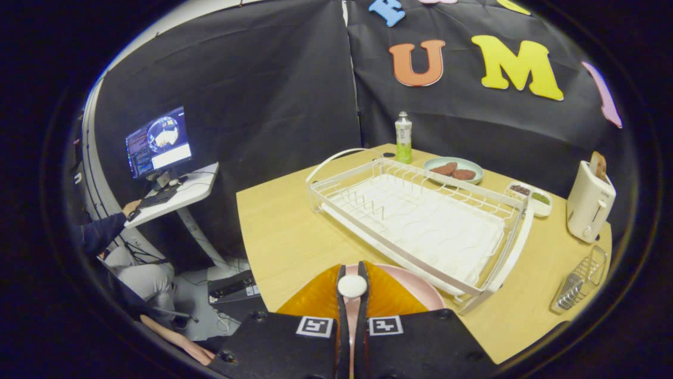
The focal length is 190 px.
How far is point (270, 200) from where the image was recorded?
0.524 m

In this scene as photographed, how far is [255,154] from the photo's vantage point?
979 mm

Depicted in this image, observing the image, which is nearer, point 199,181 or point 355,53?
point 199,181

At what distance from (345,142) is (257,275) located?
1.051 metres

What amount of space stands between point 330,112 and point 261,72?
50.6 centimetres

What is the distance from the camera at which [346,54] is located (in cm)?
89.4

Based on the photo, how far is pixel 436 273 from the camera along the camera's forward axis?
0.623ft

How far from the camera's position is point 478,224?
0.321m

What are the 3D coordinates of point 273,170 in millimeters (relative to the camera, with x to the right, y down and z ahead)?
(-368, -123, 1063)

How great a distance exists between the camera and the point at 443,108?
0.702 m

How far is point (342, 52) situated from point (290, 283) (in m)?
1.288

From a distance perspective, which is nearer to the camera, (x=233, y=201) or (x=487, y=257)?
(x=487, y=257)

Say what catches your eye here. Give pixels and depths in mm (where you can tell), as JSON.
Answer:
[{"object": "small two-part tray", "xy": [532, 193]}, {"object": "pale toaster", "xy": [589, 203]}, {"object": "teal dish", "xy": [452, 162], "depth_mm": 633}, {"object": "wooden table", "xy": [283, 238], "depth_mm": 372}, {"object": "white spoon", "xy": [352, 286]}, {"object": "white desk", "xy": [175, 193]}]

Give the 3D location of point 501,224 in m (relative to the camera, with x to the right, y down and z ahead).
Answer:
(0.363, 0.091, 0.301)

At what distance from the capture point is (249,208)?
0.496 m

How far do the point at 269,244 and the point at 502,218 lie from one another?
527 millimetres

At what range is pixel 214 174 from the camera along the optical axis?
83.2cm

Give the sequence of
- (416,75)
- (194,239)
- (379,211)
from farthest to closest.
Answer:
(194,239) > (416,75) > (379,211)
